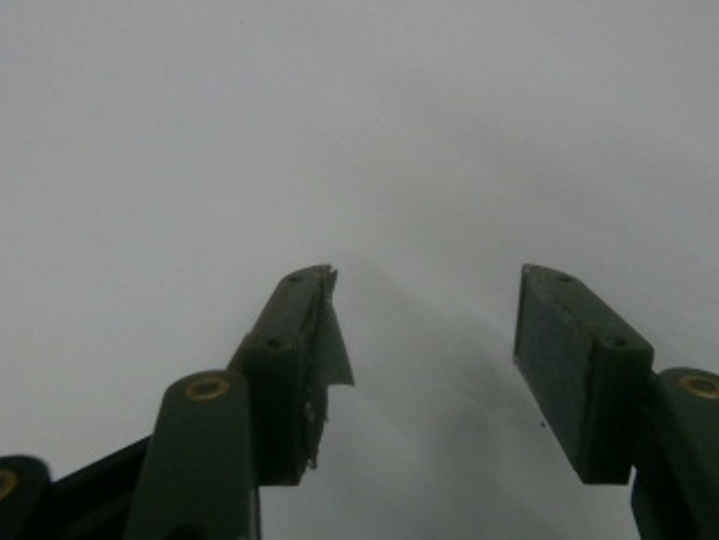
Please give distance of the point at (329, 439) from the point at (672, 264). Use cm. 10.7cm
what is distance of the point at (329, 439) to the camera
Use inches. 5.2in
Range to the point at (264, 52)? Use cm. 17.0cm
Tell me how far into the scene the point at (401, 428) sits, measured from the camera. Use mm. 132mm
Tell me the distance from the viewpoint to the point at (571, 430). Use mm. 78mm
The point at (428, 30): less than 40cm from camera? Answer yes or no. Yes
